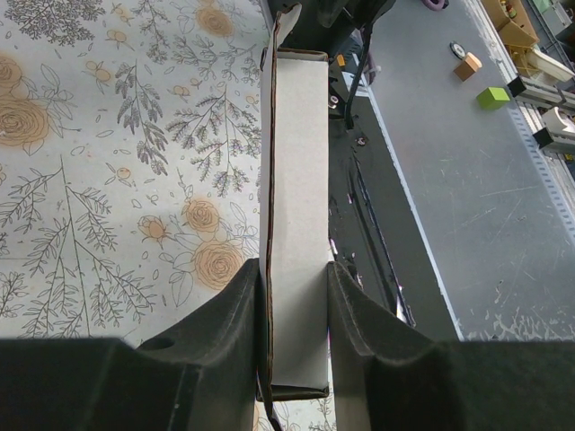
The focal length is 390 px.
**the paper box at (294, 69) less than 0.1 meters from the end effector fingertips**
yes

